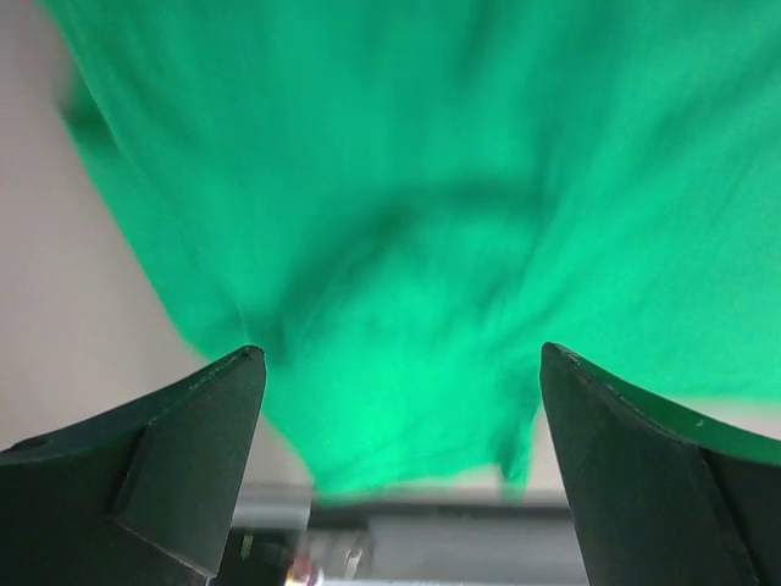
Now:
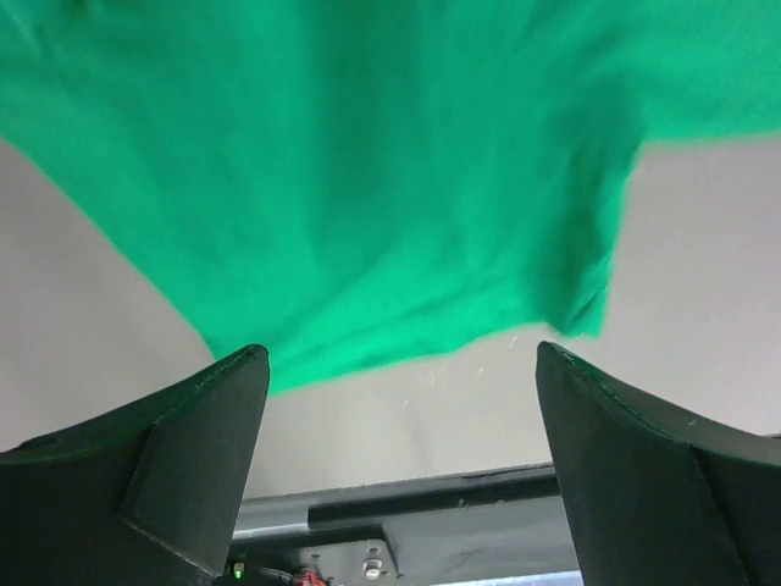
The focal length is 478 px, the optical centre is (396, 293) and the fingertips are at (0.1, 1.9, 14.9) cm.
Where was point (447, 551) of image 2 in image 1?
[414, 553]
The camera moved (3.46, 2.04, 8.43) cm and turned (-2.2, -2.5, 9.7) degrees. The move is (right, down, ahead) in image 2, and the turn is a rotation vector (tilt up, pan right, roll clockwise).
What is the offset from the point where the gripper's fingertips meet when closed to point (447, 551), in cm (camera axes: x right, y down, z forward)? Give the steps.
Match in image 1: (414, 553)
Lens distortion: small
Corrected for the turn = (414, 553) rotated by (2.2, 2.5, -9.7) degrees = (476, 523)
Parallax in x = 476 - 447 = 29 px
Pixels from centre = 476 - 396 = 80 px
Depth = (focal length * move right - pixels from centre * move ahead) / parallax = (478 * 3.46 - 80 * 8.43) / 29 = (1653.88 - 674.4) / 29 = 979.48 / 29 = 33.8 cm
Right of the camera = (x - centre x) * depth / focal length = (447 - 396) * 33.8 / 478 = 3.6 cm
Down from the camera = (y - centre y) * depth / focal length = (551 - 293) * 33.8 / 478 = 18.2 cm
Offset = (right, down, depth) - fingertips = (3.6, 18.2, 33.8) - (0.1, 1.9, 14.9) = (3.5, 16.3, 18.9) cm
Between the fingers? no
